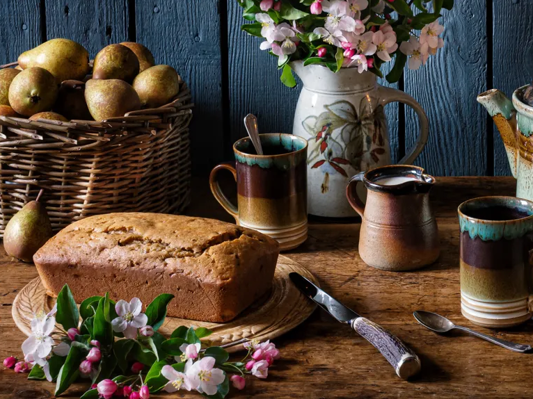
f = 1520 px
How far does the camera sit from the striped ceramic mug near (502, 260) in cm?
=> 121cm
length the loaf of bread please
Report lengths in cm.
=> 19cm
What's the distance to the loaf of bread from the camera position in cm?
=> 123cm
